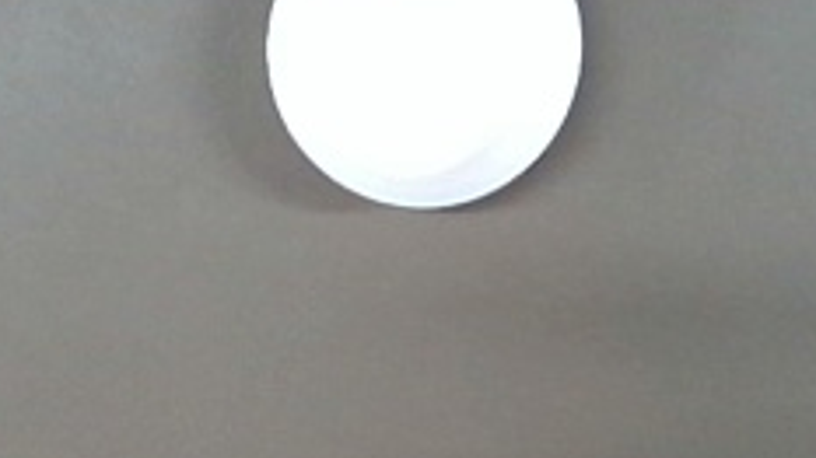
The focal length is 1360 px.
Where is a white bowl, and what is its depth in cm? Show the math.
Location: (422, 50)
Endpoints: (267, 47), (579, 47)
Apparent size = 579 − 267 = 312 px
Actual size ≈ 12.6 cm
Distance = focal length × actual size / apparent size = 1360 × 12.6 / 312 = 54.9 cm
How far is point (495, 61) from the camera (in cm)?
55.8
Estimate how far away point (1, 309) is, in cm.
58.0
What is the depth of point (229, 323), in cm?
58.2
